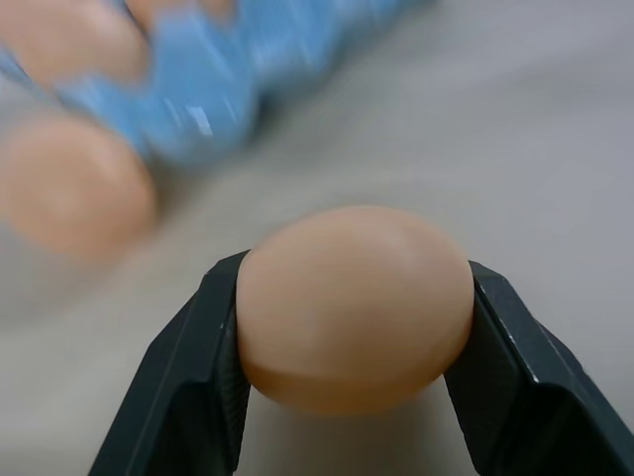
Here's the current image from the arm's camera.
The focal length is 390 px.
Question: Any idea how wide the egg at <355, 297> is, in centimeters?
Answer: About 4.2 centimeters.

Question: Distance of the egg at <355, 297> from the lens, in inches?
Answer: About 2.6 inches.

